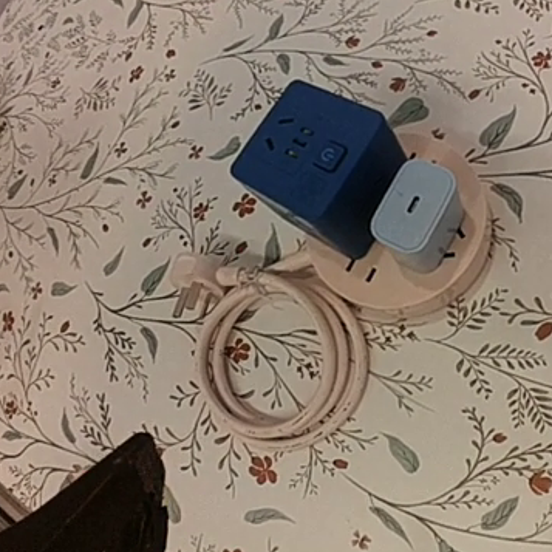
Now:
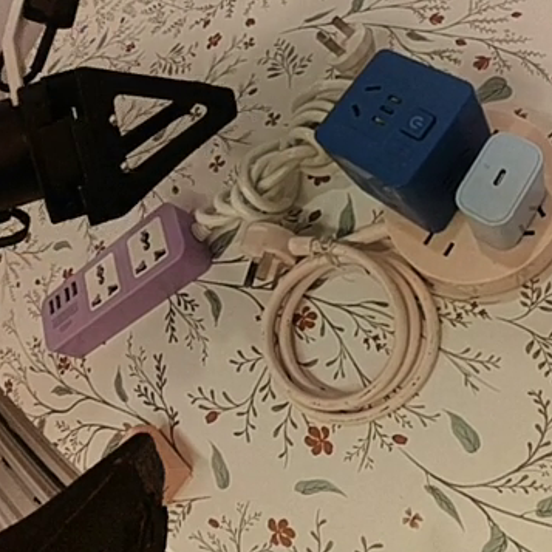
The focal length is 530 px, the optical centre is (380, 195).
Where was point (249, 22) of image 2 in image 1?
[170, 53]
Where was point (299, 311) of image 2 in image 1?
[232, 344]
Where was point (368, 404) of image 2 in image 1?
[304, 430]
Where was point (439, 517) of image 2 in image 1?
[387, 537]
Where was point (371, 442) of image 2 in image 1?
[314, 469]
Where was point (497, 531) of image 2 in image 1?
[445, 546]
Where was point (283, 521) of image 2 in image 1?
[237, 551]
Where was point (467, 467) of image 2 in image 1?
[409, 487]
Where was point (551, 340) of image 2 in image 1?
[480, 358]
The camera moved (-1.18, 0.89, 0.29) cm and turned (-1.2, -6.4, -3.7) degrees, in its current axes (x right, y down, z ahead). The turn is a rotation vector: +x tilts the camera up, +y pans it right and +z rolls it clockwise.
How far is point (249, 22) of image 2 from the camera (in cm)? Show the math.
Same point in image 1: (170, 53)
Lens distortion: too large to triangulate
Depth ~ 44.3 cm
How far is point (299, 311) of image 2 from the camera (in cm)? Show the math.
Same point in image 1: (232, 344)
Lens distortion: too large to triangulate
Depth ~ 31.4 cm
